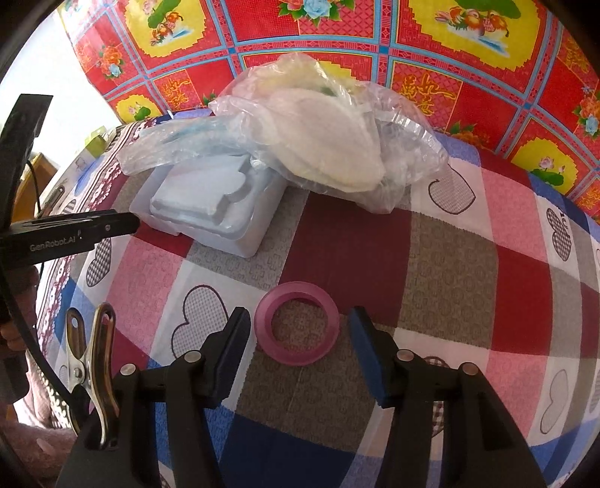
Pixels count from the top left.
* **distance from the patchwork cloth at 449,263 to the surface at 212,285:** 0.156 metres
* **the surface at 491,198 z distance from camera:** 0.144 metres
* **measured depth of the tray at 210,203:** 0.134 metres
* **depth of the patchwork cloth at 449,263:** 0.128 metres
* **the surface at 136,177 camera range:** 0.206 metres
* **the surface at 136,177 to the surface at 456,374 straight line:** 0.314 metres
